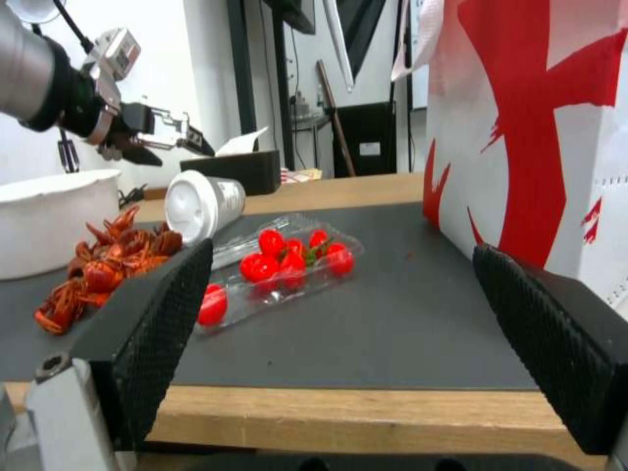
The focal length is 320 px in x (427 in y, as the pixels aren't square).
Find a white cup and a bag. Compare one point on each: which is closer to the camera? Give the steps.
White cup: pixel (201, 203), depth ≈ 47.3 cm
Bag: pixel (526, 167), depth ≈ 23.8 cm
Comparison: 23.8 < 47.3
Closer to the camera: bag
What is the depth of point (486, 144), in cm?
28.4
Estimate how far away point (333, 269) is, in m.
0.358
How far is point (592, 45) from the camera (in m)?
0.180
